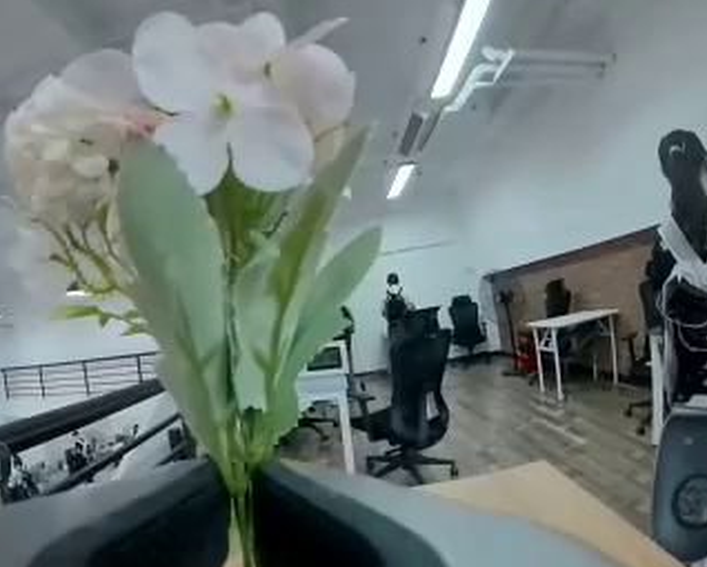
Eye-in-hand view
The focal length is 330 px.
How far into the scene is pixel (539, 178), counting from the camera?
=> Approximately 3.93 m.
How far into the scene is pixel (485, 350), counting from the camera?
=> Approximately 5.92 m.
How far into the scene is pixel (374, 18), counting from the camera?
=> Approximately 2.41 m.
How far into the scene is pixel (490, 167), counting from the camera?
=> Approximately 4.88 m.
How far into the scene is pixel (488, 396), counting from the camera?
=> Approximately 3.76 m.
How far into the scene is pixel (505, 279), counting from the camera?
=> Approximately 5.25 m.
